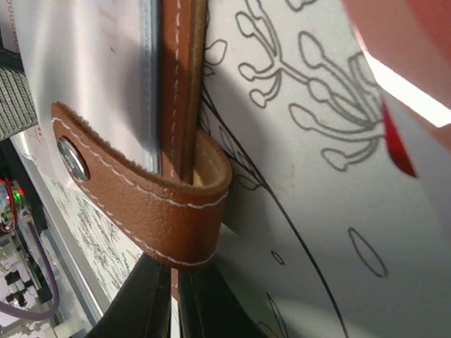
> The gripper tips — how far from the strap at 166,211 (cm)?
Around 4.1 cm to the strap at 166,211.
